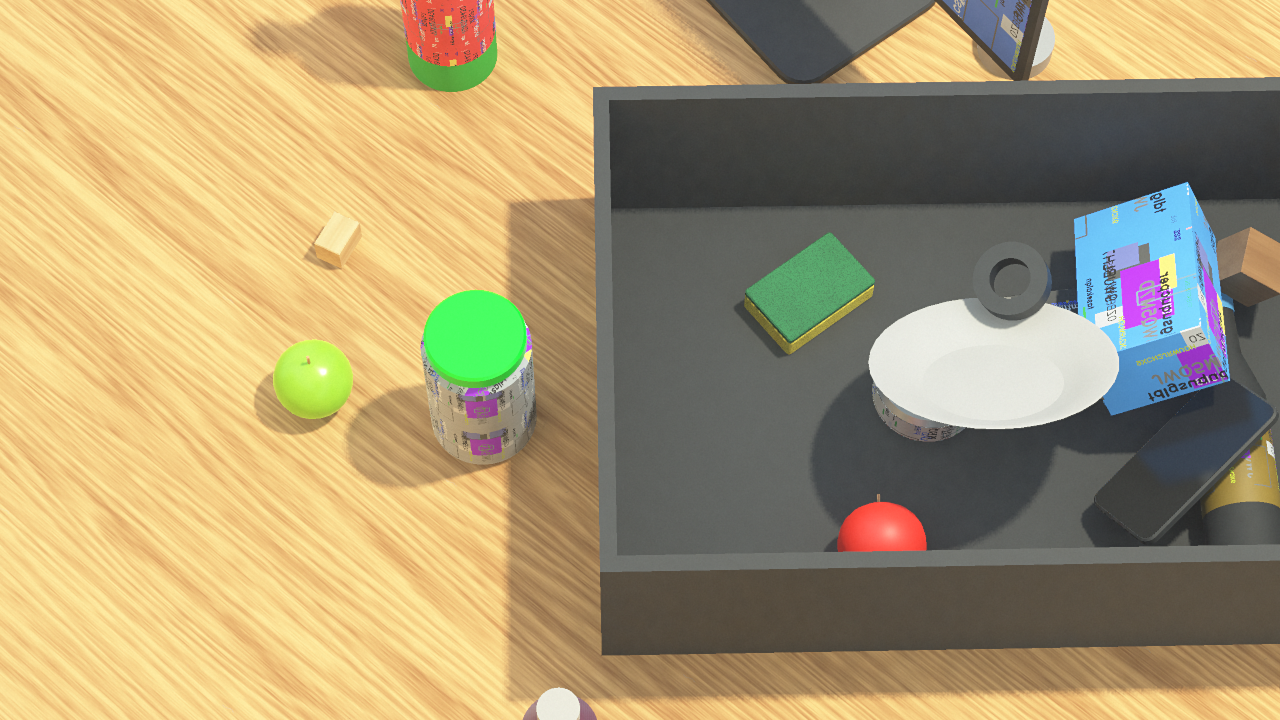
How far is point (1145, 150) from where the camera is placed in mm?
2078

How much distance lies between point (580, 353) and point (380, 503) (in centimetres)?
20.3

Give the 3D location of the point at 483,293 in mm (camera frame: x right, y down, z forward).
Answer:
(-117, -50, 1943)

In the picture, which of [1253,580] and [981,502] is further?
[981,502]

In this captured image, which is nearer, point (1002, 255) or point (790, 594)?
point (790, 594)

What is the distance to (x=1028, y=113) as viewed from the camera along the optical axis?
2.025 m

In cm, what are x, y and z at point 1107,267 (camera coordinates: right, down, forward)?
(36.3, -7.2, 202.4)

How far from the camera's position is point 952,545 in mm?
2013

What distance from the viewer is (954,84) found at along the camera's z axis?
2.003m

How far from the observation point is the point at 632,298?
2.107m

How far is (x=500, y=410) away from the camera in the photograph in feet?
6.425

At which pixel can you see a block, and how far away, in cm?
(338, 240), 210.5 cm

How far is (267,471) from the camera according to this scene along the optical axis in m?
2.040

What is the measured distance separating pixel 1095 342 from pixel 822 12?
42.5 cm

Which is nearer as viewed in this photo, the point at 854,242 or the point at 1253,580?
the point at 1253,580

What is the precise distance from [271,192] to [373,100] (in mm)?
120

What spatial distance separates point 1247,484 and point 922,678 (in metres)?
0.287

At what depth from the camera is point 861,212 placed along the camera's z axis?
2144 mm

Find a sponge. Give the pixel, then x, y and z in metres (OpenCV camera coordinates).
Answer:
(809,293), at (0.135, -0.053, 2.080)
